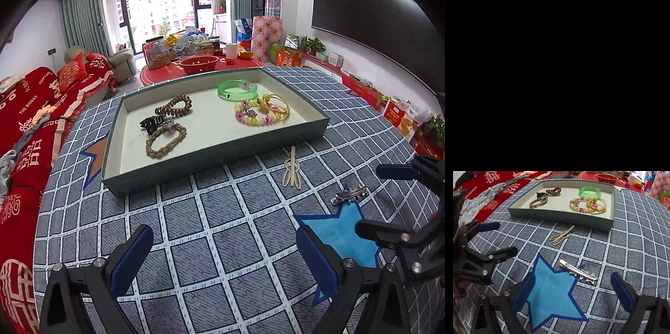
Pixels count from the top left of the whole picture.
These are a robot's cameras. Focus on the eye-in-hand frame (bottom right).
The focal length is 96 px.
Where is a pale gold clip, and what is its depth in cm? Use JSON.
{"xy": [563, 235], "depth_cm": 18.4}
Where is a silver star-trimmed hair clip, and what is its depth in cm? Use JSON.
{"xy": [578, 272], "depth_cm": 14.0}
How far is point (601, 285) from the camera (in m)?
0.130
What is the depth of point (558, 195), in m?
0.280
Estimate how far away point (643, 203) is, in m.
0.258
